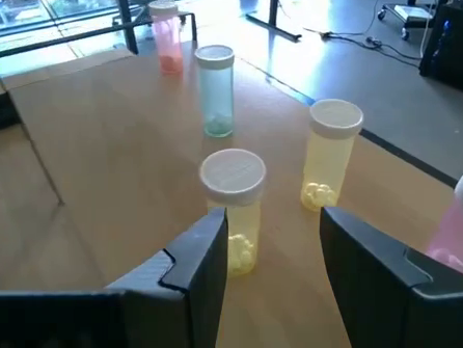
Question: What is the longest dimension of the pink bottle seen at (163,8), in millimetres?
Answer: 67 mm

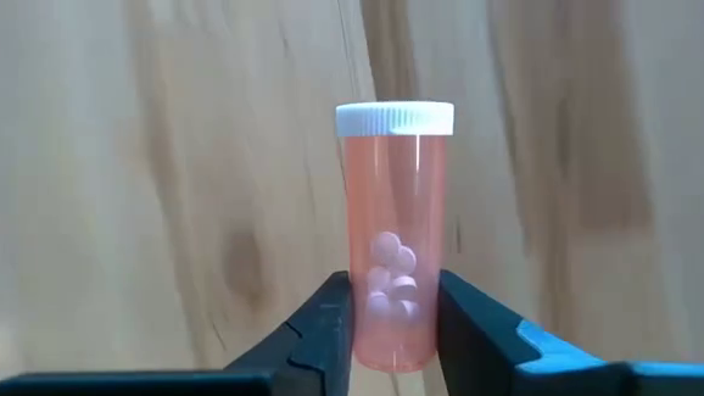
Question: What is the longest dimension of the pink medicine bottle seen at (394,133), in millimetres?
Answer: 61 mm

